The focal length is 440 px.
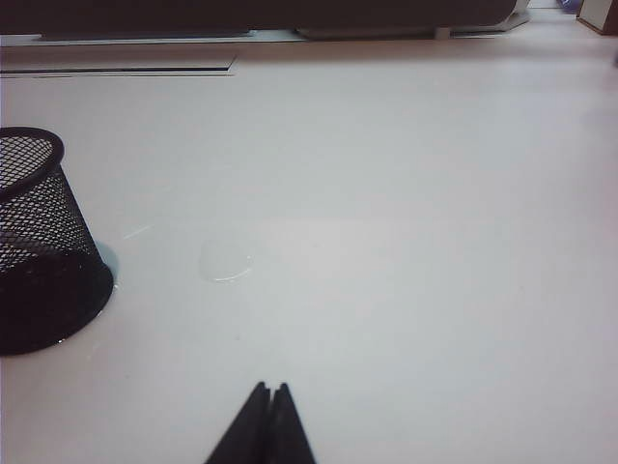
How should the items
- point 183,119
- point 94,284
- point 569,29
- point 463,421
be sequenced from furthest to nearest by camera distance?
1. point 569,29
2. point 183,119
3. point 94,284
4. point 463,421

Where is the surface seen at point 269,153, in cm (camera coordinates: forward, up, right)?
(42.8, 7.5, -4.4)

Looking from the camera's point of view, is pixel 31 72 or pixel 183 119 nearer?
pixel 183 119

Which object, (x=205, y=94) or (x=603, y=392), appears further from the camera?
(x=205, y=94)

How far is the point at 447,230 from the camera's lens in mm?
326

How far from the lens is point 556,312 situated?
26.3 cm

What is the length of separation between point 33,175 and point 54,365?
10.5 cm

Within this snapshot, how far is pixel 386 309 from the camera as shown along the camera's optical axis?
0.879 feet

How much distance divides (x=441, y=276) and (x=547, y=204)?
0.416ft

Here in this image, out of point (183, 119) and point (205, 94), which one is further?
point (205, 94)

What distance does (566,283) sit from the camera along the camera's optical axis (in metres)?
0.280

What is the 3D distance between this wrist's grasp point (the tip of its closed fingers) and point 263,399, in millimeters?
123

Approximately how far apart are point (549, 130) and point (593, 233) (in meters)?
0.170

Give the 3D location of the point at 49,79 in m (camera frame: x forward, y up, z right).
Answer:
(0.610, 0.209, -0.367)

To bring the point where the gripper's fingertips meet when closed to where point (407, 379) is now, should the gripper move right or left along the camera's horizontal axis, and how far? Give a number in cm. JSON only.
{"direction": "right", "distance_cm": 5.8}

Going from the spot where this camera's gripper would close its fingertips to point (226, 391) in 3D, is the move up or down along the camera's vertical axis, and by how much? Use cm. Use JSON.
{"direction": "down", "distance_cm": 4.6}

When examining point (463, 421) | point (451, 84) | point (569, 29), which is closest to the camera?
point (463, 421)

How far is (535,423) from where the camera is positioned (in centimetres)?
21.0

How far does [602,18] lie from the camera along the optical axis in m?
0.697

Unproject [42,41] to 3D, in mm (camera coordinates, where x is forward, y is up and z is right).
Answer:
(764, 329, -472)

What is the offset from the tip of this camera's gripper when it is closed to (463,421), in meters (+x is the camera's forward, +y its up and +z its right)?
(0.116, -0.055, 0.081)

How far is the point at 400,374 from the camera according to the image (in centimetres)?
23.3

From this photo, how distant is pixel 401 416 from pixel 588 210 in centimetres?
23.6

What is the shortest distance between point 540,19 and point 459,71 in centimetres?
31.9

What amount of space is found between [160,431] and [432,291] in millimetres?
173

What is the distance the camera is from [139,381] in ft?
0.771

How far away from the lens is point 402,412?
0.711 ft
